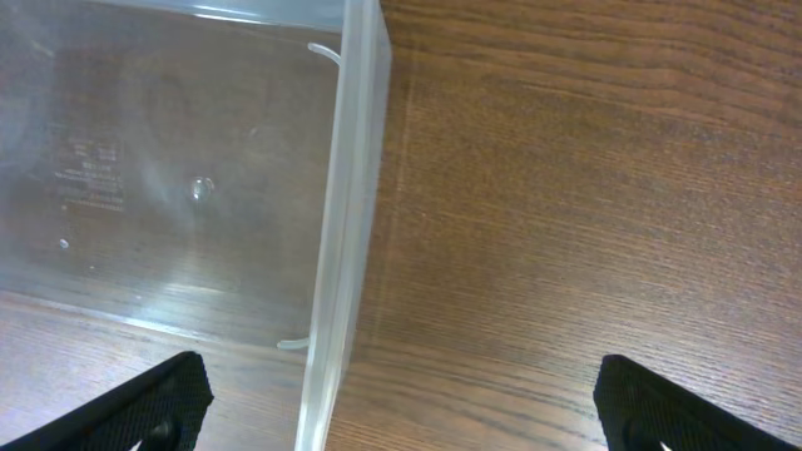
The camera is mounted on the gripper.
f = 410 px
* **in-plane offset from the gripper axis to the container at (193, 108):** 10.1 centimeters to the left, 4.0 centimeters up
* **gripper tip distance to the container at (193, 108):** 17.1 centimeters
